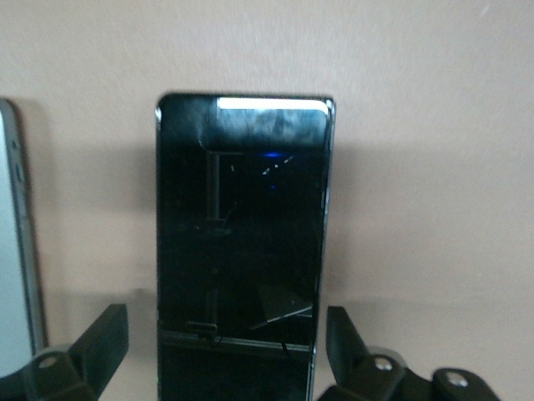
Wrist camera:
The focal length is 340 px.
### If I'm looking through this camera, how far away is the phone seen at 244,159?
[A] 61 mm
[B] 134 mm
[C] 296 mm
B

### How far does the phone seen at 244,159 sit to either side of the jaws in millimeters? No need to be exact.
right by 7 mm

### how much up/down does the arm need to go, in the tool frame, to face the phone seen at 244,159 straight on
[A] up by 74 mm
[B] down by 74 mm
A

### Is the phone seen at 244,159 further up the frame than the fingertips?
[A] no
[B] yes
B

